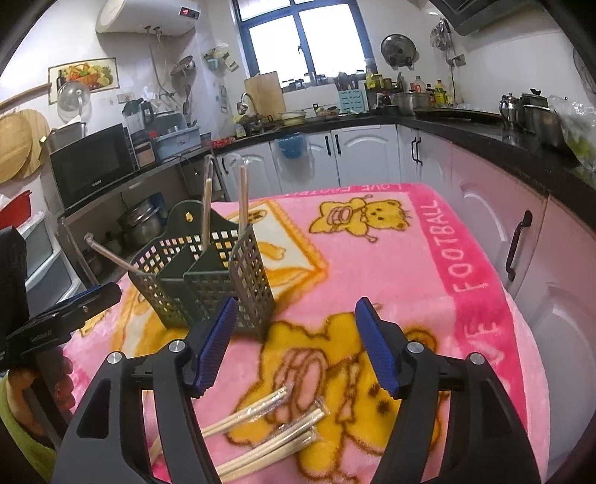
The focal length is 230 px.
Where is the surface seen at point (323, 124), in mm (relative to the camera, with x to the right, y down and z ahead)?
(166, -725, 1252)

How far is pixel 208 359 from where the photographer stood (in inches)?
3.00

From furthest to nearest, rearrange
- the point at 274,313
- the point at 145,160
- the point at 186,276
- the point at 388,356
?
1. the point at 145,160
2. the point at 274,313
3. the point at 186,276
4. the point at 388,356

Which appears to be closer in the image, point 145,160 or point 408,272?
point 408,272

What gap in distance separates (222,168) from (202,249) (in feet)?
4.837

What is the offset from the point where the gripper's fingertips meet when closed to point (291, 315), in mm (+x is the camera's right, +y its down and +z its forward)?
(-7, 53, 150)

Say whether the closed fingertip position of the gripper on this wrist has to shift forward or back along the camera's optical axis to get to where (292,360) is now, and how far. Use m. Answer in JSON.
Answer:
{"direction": "forward", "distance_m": 0.097}

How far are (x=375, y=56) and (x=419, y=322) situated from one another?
199.1 centimetres

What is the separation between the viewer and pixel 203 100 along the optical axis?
5.041 ft

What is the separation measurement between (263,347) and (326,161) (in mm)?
1318

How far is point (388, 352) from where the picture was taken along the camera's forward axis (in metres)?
0.075

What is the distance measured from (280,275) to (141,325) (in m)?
0.262

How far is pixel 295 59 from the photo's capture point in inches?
60.33

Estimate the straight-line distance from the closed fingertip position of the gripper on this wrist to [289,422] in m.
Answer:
0.131

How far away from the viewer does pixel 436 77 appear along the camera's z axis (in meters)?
1.186

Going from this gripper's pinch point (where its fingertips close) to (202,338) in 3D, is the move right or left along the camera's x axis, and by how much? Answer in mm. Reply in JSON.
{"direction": "left", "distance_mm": 39}

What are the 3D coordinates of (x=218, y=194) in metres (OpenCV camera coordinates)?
(-0.564, -0.367, 1.587)

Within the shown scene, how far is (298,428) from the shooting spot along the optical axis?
5.99 inches

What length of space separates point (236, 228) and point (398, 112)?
1.510 metres

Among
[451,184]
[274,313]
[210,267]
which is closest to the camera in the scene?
[210,267]

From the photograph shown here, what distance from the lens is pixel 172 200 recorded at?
5.129 feet

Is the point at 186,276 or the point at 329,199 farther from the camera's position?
the point at 329,199

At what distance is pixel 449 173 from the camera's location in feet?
1.726

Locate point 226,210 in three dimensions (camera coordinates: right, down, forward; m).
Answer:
(-0.218, -0.105, 0.691)

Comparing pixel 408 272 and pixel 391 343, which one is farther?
pixel 408 272

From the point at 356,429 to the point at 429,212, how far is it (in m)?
0.433

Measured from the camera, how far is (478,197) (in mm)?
374
